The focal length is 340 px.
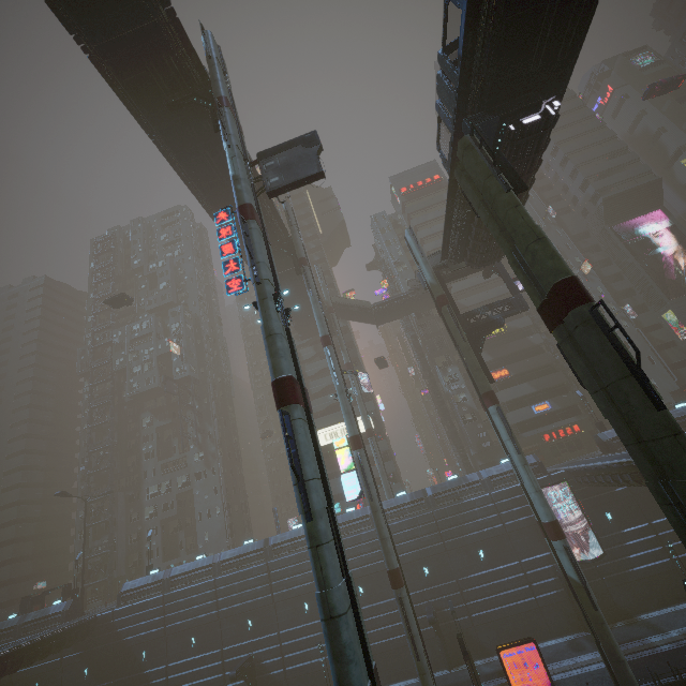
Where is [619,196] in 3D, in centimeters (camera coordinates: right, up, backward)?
(4277, 2267, -5316)

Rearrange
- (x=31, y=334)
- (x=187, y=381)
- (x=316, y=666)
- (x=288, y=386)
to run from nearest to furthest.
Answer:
(x=288, y=386), (x=316, y=666), (x=187, y=381), (x=31, y=334)

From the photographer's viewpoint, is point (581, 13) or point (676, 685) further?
point (676, 685)

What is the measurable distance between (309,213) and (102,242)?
49.3 meters

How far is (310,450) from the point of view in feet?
37.9

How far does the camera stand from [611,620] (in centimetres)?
2912

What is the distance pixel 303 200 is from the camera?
231 feet

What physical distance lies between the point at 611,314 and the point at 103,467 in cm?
7127

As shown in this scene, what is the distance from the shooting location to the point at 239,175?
17016 mm

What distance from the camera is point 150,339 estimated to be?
64.2 m

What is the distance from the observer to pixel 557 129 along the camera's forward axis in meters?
60.3

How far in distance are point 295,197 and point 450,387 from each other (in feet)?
166

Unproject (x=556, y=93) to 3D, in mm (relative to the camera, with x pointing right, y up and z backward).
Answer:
(10433, 12159, -16734)

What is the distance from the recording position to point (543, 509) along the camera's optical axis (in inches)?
879

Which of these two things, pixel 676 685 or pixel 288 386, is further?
pixel 676 685

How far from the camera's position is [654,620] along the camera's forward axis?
27562mm

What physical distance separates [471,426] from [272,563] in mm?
29854

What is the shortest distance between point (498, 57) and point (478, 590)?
39.1 m

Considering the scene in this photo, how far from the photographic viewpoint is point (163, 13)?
19.5m

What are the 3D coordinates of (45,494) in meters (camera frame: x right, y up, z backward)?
(-56.20, -28.66, -64.81)

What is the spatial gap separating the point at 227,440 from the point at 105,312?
136 ft

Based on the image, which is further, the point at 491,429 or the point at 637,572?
the point at 491,429

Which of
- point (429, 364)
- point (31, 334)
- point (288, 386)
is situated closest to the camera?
point (288, 386)
